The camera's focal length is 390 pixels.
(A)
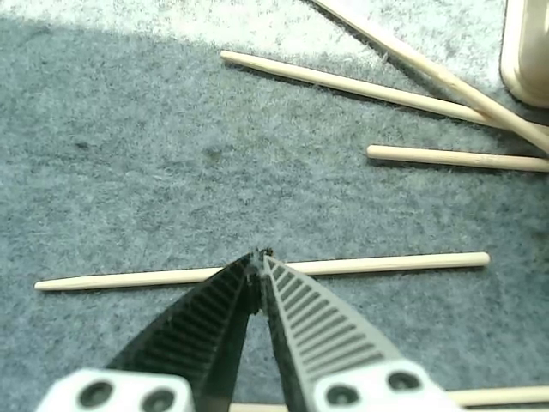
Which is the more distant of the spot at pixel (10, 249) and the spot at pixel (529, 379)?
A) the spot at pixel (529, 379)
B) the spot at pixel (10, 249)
B
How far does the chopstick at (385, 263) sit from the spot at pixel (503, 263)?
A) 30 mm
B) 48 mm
B
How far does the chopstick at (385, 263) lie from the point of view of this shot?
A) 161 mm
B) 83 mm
A
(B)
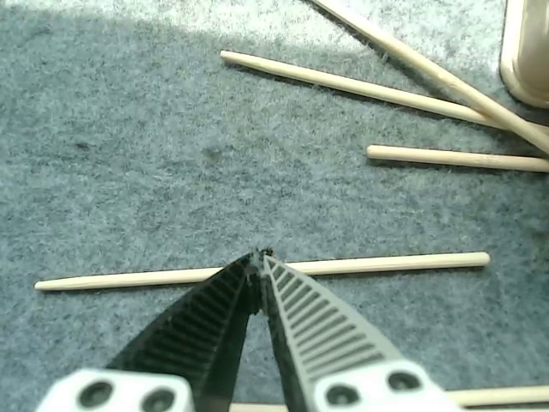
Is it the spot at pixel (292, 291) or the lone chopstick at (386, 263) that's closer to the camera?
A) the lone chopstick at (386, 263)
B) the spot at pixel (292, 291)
B
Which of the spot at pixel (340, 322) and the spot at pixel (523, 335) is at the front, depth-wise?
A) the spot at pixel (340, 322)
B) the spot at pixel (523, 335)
A
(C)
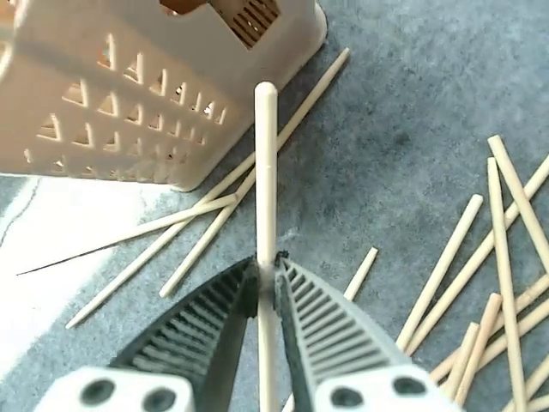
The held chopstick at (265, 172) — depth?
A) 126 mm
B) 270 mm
A
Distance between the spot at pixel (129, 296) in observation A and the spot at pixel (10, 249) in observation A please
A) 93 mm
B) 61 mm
B
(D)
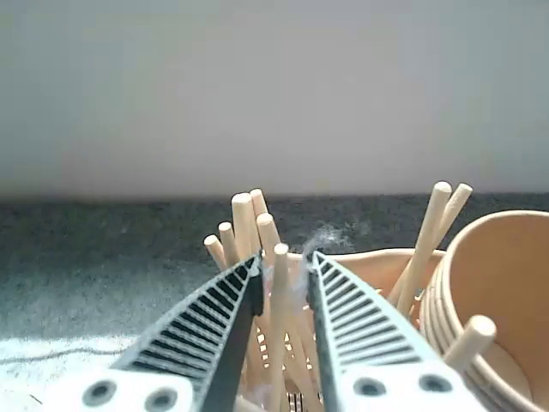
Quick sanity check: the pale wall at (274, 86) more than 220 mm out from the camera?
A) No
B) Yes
B
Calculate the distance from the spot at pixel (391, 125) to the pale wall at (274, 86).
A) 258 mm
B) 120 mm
B
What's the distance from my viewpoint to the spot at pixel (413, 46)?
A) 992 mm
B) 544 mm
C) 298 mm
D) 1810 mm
C
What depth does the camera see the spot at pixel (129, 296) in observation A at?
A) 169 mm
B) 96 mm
A
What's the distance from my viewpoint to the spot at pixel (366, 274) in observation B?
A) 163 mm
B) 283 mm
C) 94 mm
A
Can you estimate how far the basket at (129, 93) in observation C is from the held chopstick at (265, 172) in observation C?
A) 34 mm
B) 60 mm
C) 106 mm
B
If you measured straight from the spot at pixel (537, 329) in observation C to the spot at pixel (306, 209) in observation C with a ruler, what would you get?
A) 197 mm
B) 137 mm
B
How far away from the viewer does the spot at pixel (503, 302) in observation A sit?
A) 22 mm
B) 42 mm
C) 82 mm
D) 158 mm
D
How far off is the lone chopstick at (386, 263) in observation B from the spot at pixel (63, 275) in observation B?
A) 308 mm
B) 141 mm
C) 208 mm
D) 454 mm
B
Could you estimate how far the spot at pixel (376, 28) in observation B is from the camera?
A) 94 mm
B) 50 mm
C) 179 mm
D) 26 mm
C
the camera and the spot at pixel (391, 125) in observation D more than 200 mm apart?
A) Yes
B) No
A
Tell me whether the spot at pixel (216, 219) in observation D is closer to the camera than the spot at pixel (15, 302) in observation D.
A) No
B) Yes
A
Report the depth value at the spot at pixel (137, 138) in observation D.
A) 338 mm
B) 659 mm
A
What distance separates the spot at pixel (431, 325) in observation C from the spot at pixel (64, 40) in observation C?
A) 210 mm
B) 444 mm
A
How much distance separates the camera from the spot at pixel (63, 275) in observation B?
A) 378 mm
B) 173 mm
B
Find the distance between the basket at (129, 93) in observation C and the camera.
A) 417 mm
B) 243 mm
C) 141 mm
C
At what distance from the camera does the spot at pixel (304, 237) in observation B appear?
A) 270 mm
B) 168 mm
B
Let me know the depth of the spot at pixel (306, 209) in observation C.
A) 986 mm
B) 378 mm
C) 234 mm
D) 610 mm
C
